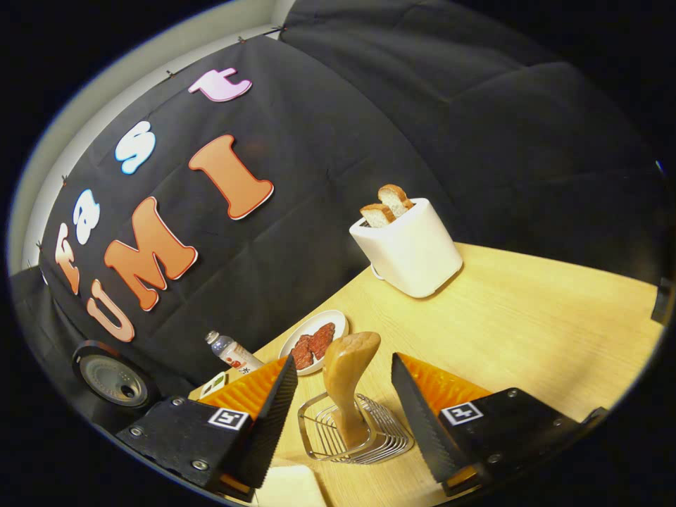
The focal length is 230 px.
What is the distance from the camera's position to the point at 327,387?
107 mm

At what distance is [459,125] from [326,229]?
0.522 meters

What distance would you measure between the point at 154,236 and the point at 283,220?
42.9 cm

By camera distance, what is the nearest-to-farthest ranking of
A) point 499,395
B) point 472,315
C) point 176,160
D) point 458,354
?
point 499,395 < point 458,354 < point 472,315 < point 176,160

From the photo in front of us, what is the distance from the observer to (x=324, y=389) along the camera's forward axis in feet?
1.020

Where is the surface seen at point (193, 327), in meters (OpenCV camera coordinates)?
(-0.492, 0.282, 0.616)

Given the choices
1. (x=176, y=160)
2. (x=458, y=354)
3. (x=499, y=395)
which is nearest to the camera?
(x=499, y=395)

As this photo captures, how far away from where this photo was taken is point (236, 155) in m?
0.566

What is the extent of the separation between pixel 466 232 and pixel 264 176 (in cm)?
70.9

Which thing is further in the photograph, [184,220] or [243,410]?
[184,220]

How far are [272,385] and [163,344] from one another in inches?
34.05

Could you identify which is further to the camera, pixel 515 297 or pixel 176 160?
pixel 176 160

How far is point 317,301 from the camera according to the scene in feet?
2.265

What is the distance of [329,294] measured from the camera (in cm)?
69.6

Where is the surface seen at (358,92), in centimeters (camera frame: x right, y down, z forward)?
(6.9, -62.8, 58.9)

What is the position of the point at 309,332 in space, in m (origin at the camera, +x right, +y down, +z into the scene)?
(-0.068, 0.212, 0.508)

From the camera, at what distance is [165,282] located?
0.567 meters

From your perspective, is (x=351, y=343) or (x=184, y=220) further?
(x=184, y=220)

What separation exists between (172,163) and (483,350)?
0.879 metres

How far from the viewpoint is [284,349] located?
47.6 centimetres

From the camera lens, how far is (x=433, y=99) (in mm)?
446

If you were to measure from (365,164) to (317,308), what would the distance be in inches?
20.84

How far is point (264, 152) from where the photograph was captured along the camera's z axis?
58.4 cm
